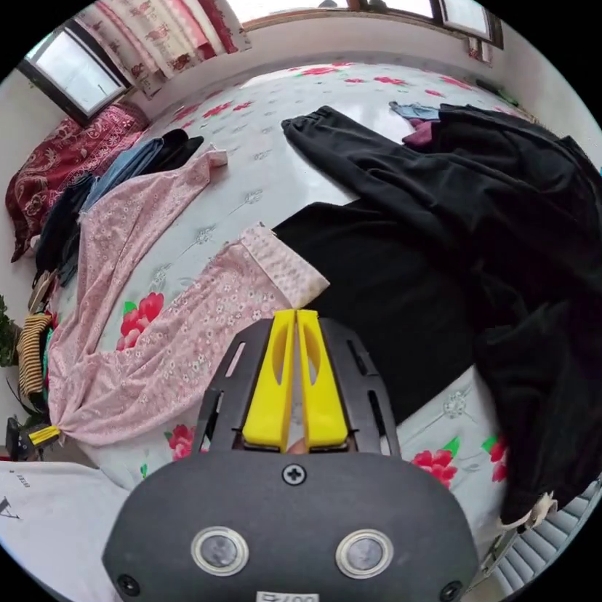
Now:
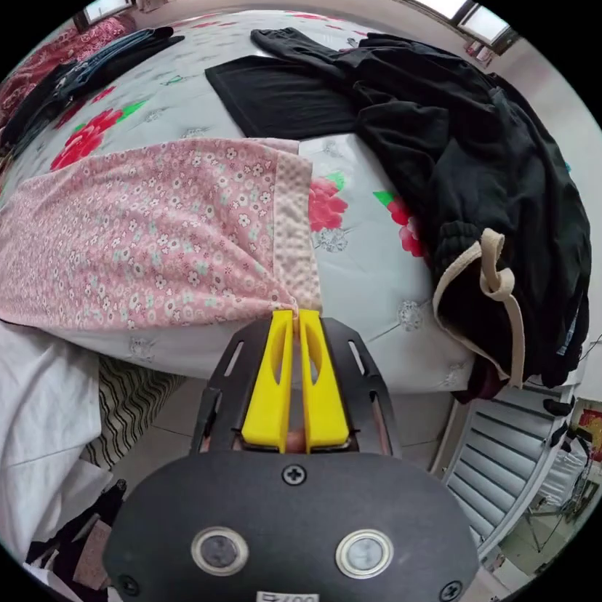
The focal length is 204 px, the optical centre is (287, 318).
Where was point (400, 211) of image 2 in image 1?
[502, 446]
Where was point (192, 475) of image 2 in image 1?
on the gripper
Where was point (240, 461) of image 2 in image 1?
on the gripper
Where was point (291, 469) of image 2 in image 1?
on the gripper
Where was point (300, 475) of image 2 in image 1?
on the gripper
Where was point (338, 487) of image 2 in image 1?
on the gripper
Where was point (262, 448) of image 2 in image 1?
on the gripper
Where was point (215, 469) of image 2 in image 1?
on the gripper
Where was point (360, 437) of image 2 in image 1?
on the gripper
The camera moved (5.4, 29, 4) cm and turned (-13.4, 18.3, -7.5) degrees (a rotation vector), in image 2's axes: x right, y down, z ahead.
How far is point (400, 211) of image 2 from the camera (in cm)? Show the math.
Match in image 1: (502, 446)
Lens distortion: too large to triangulate
Estimated depth ~ 21.7 cm
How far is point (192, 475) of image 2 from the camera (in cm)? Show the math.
Match in image 1: it moves with the camera, so can't triangulate
Estimated depth ~ 4.3 cm
